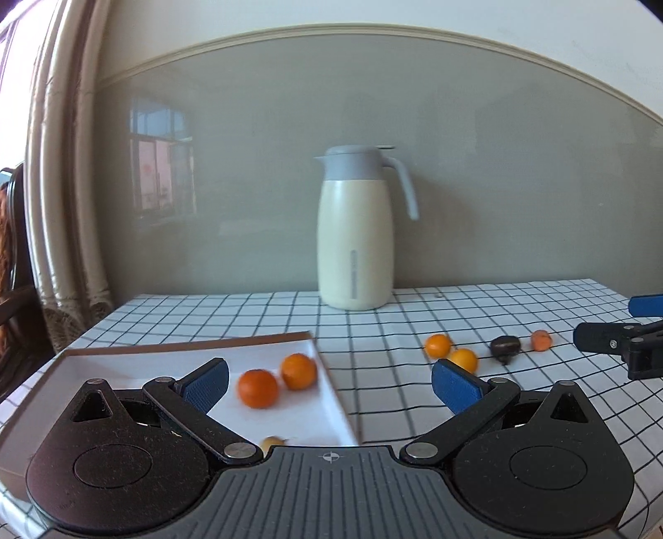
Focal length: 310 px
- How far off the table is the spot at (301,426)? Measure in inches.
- 0.0 inches
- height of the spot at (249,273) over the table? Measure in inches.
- 1.3 inches
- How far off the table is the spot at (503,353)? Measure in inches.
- 0.6 inches
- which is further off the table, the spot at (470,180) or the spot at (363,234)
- the spot at (470,180)
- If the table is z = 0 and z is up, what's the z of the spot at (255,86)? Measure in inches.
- 16.8 inches
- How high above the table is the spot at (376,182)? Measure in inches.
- 8.2 inches
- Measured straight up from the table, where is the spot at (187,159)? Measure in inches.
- 11.3 inches
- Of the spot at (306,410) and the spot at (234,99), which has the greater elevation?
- the spot at (234,99)
